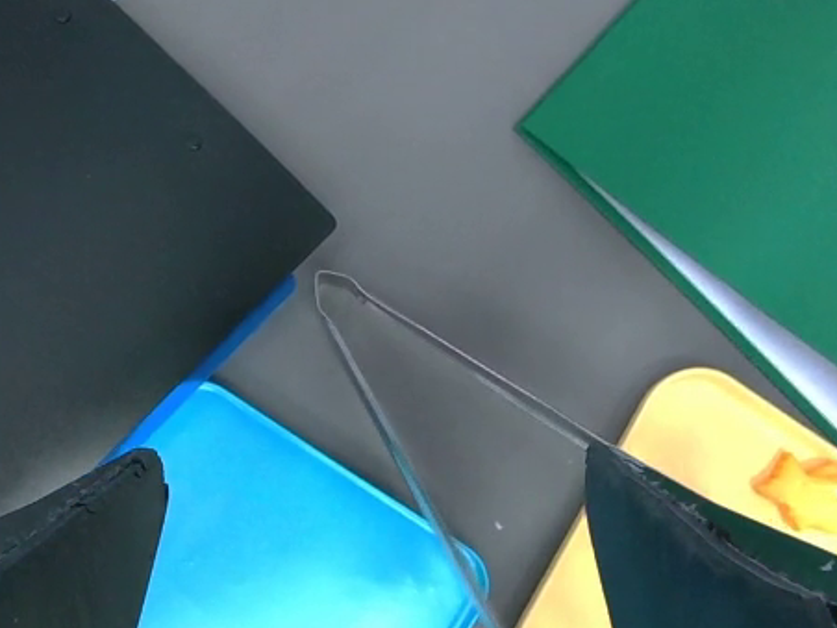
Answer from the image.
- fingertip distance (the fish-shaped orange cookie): 12.9 inches
